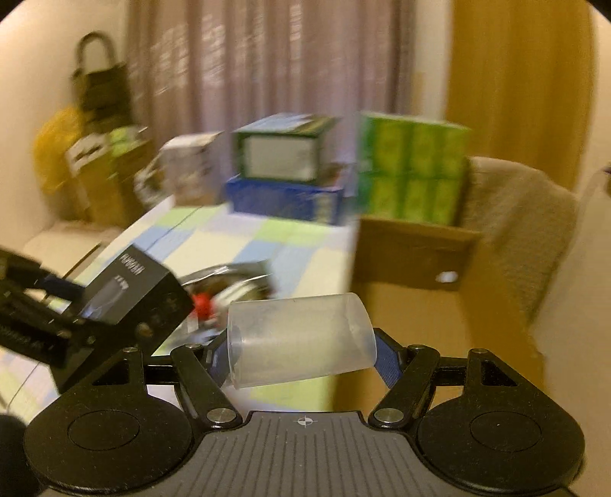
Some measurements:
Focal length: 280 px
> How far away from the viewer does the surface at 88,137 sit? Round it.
Approximately 47 inches.
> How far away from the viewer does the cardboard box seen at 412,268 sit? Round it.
Approximately 18 inches.
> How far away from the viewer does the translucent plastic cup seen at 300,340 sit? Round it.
Approximately 5 inches.
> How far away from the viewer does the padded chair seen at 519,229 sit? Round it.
Approximately 26 inches.
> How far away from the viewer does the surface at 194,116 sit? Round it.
Approximately 62 inches.
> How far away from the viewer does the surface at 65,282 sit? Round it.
Approximately 7 inches.
